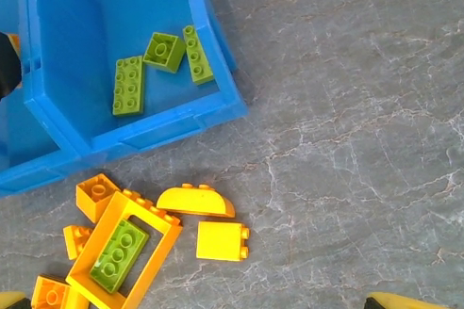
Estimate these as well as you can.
If you slide a sheet of paper down over the printed photo from its top edge, which of the small orange block at (55, 300) or the orange frame brick at (126, 203) gets hidden first? the orange frame brick
If this photo were rotated 90 degrees clockwise, would the orange frame brick at (126, 203) be above or below the small orange block at (55, 300)? below
The gripper is over the orange frame brick at (126, 203) and must go to the small orange block at (55, 300). Which way across the image should it move, left or right? left
